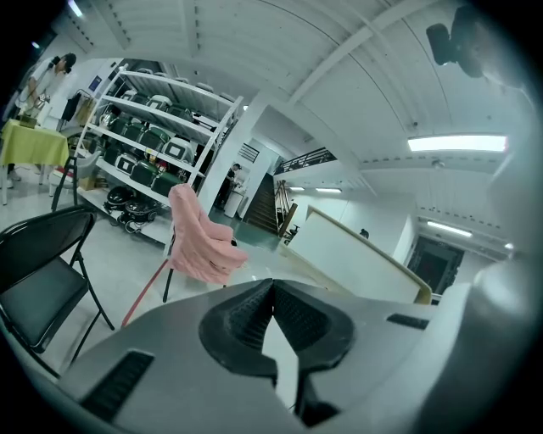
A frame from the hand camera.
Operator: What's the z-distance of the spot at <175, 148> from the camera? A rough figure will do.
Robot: 115cm
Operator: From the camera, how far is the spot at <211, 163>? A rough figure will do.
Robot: 171cm
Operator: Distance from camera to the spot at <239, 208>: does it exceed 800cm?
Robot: No
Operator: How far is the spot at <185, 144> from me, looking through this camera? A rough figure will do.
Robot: 119cm
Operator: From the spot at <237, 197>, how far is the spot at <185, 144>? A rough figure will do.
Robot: 247cm
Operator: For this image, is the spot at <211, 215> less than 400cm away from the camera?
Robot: Yes
